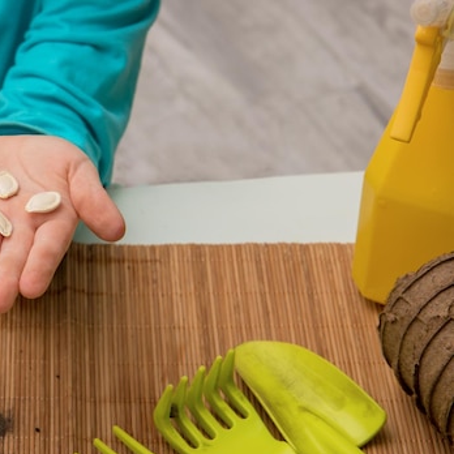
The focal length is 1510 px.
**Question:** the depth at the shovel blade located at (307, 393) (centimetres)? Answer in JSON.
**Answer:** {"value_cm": 75.3}

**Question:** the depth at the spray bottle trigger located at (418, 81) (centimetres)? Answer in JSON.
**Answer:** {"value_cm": 72.1}

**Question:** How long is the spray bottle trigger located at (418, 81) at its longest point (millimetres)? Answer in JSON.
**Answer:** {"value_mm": 56}

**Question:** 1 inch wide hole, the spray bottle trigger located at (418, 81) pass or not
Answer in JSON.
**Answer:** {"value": true}

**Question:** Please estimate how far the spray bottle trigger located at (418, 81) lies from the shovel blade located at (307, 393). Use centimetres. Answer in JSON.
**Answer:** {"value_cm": 16.1}

